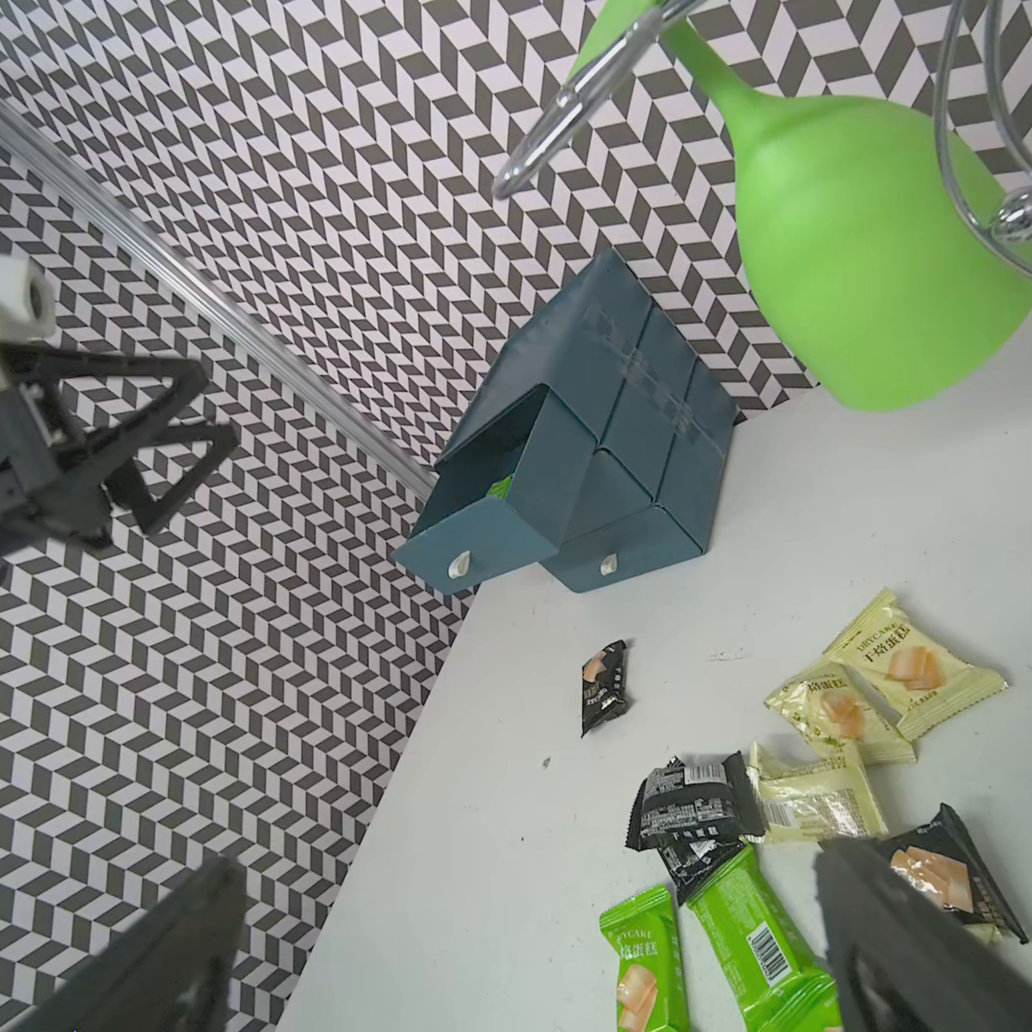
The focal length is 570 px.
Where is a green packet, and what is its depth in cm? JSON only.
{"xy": [639, 926], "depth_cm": 36.0}
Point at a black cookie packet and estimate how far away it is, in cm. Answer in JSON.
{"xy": [697, 801], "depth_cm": 36.6}
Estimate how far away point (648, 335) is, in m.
0.573
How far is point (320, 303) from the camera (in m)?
0.779
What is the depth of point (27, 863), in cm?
62.0
